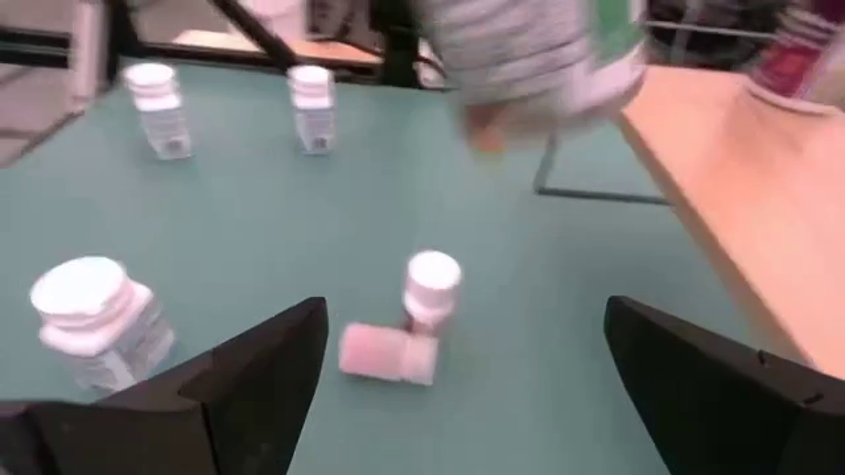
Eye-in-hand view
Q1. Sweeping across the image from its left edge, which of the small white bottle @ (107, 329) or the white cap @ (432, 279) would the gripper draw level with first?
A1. the small white bottle

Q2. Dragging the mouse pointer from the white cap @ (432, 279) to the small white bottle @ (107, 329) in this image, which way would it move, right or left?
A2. left

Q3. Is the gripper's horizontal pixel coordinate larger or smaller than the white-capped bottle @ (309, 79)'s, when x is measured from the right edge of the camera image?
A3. smaller

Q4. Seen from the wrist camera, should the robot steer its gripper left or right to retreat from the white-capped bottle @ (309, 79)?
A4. right

